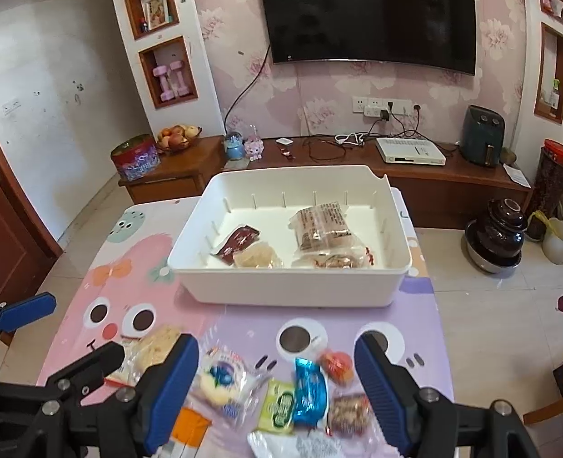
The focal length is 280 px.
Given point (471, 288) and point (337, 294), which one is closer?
point (337, 294)

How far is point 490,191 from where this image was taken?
1.15 m

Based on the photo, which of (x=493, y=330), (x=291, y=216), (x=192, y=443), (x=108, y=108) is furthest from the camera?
(x=108, y=108)

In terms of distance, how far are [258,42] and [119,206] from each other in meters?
1.72

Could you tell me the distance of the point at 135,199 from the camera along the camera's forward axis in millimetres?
1371

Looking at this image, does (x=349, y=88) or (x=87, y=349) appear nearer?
(x=87, y=349)

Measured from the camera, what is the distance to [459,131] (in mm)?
1362

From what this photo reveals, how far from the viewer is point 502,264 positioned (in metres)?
1.03

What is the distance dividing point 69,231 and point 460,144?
2.93 metres

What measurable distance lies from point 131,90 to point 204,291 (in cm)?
316.9

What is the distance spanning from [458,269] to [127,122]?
322.1cm

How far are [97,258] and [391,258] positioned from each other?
0.60 metres

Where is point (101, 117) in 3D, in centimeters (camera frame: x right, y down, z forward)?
(-174.6, -116.8, 217.5)

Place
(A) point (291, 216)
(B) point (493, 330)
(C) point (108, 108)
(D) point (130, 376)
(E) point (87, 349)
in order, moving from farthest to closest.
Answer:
(C) point (108, 108) → (B) point (493, 330) → (A) point (291, 216) → (E) point (87, 349) → (D) point (130, 376)

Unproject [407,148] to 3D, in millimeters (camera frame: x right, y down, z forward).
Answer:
(643, -429, 1286)

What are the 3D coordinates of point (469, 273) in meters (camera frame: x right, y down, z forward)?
(0.941, 0.188, 1.145)

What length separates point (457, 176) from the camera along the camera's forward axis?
3.781 ft

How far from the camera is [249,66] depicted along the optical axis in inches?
52.65

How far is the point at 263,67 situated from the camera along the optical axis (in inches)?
52.68

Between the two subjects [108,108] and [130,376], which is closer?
[130,376]

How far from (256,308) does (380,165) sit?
1094 millimetres

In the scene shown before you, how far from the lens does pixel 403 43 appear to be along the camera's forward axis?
3.545 ft

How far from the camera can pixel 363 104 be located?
140.1cm
